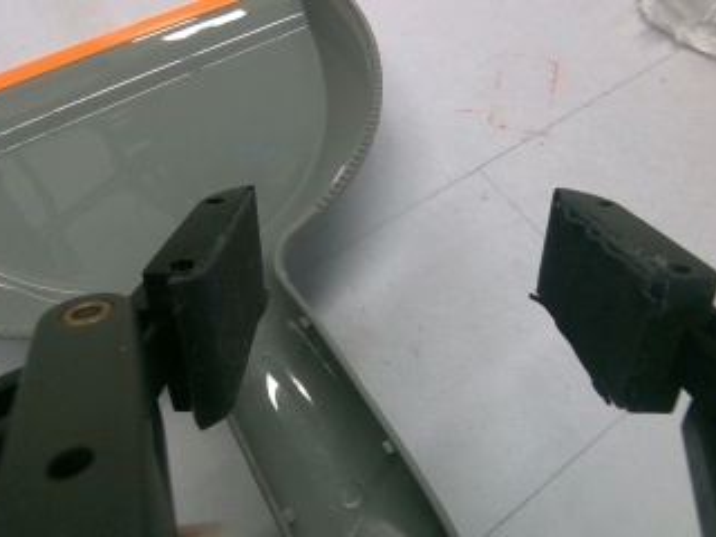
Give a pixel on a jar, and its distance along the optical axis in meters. I'd need a view that shows the jar, and this one doesn't.
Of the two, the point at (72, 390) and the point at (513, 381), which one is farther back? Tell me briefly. Farther: the point at (513, 381)
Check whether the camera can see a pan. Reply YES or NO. YES
